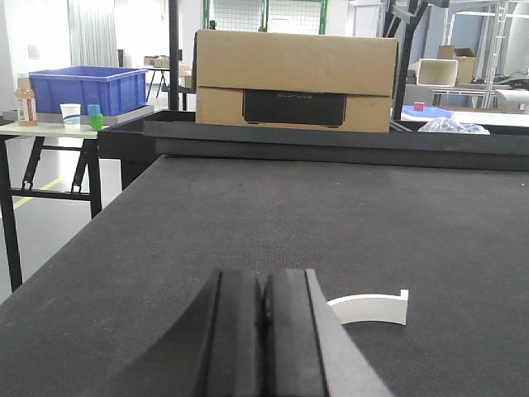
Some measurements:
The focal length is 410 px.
> What's your best estimate of how long the cardboard box seen at column 263, row 78 is?
a: 181 mm
b: 288 mm
c: 728 mm
d: 458 mm
d: 458 mm
> In the real world, how wide is the cardboard box seen at column 263, row 78?
a: 209 mm
b: 101 mm
c: 49 mm
a: 209 mm
> Please report the distance between the lens and the cardboard box seen at column 263, row 78.
a: 929 mm
b: 1688 mm
a: 929 mm
